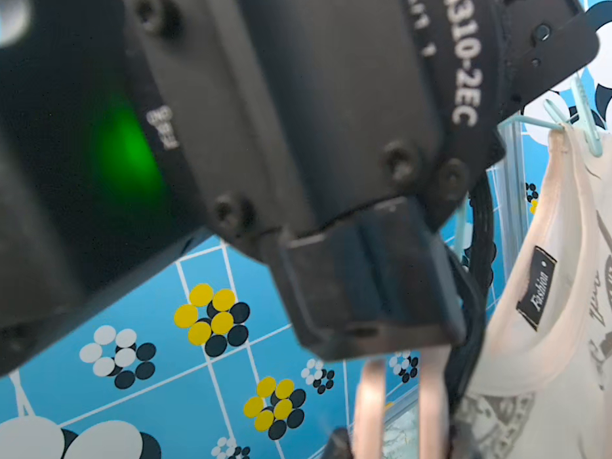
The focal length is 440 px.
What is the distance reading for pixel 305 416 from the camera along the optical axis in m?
0.718

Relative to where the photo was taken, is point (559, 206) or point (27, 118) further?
point (559, 206)

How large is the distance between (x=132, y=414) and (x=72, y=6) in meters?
0.602

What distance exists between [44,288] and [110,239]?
0.036ft

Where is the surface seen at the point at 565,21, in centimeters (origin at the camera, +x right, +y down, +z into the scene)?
(8.6, -6.4, 12.9)

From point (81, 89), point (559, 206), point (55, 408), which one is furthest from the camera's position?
point (55, 408)

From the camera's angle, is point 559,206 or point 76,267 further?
point 559,206

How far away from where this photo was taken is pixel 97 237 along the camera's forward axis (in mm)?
77

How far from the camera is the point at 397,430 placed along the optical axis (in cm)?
69.1

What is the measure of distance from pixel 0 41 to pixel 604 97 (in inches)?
29.87

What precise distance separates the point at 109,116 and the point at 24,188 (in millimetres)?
19

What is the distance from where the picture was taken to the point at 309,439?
0.728 meters

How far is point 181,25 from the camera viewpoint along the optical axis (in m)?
0.064

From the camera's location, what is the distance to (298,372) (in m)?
0.699

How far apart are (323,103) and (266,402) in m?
0.675

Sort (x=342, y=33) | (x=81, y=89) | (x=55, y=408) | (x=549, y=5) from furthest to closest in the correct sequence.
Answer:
(x=55, y=408)
(x=549, y=5)
(x=81, y=89)
(x=342, y=33)

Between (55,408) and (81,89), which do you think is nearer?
(81,89)

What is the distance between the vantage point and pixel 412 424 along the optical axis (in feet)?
2.259

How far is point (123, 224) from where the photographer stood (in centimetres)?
8.1

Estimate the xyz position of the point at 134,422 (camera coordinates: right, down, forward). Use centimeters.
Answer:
(-20.5, 22.2, 60.5)

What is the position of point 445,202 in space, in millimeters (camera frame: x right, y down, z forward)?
(21, -4, 62)

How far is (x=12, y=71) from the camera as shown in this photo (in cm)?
7.0
